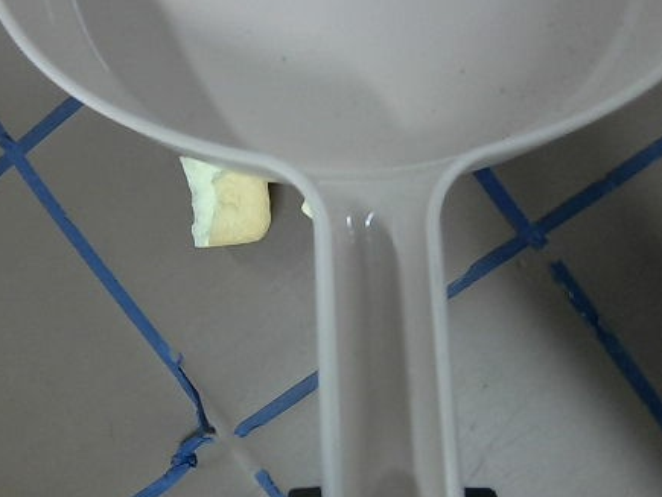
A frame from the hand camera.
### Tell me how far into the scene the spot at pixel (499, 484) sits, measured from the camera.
17.8 inches.

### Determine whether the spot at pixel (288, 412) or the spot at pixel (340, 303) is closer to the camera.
The spot at pixel (340, 303).

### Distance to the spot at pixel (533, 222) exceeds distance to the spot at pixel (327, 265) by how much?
10.6 inches.

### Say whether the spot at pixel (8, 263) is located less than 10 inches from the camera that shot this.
No.

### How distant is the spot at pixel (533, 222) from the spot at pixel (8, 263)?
13.7 inches.

